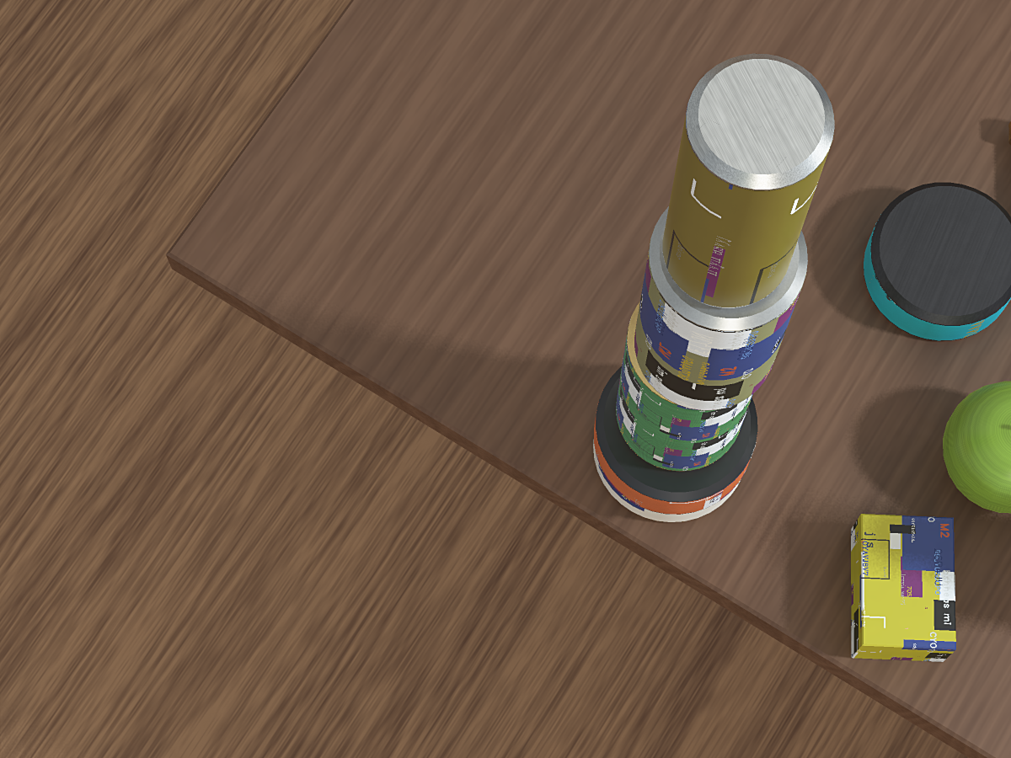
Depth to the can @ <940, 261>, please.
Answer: 1189 mm
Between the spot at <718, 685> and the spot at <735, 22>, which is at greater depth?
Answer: the spot at <718, 685>
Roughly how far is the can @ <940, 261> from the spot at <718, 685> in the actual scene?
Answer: 732 mm
